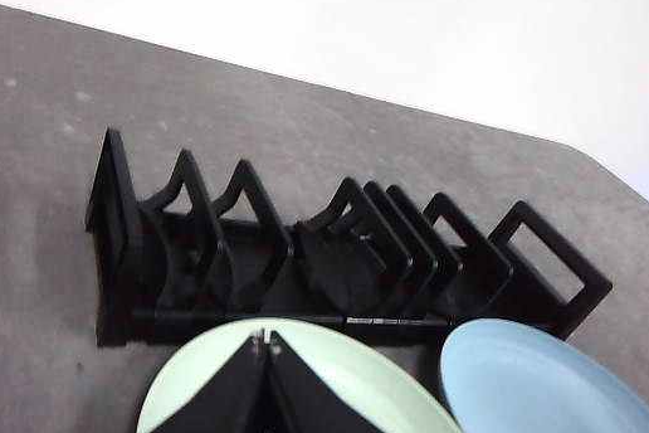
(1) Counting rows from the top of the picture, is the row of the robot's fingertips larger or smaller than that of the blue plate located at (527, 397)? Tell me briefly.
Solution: The row number is smaller for the robot's fingertips.
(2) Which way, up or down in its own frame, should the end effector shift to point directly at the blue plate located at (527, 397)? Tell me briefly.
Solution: Move down.
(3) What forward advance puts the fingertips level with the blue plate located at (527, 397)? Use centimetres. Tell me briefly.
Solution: 24.9cm more.
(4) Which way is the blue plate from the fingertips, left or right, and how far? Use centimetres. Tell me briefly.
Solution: My estimate is 19.8cm right.
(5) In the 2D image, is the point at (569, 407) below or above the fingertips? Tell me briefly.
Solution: In the 2D image, the point at (569, 407) is below the fingertips.
